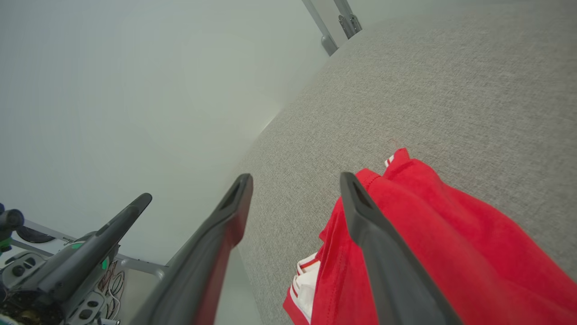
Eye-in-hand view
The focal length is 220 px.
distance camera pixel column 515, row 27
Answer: 20.2 cm
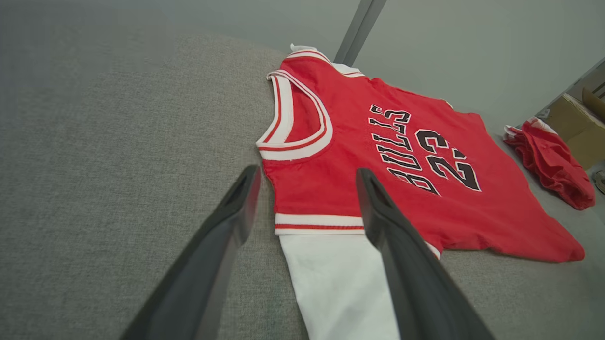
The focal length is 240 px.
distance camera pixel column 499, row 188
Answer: 32.0 cm
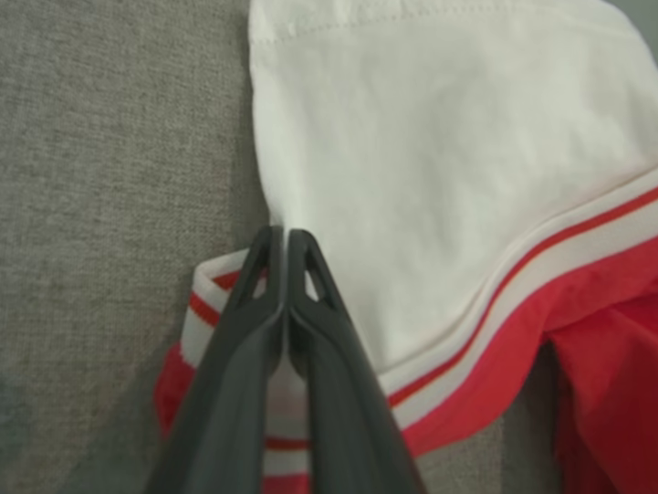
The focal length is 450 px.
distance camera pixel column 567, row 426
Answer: 15.8 cm
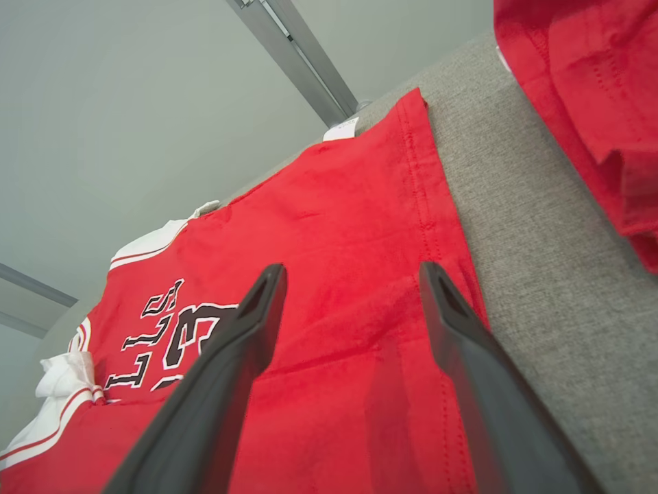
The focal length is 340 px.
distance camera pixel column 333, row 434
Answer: 13.0 cm
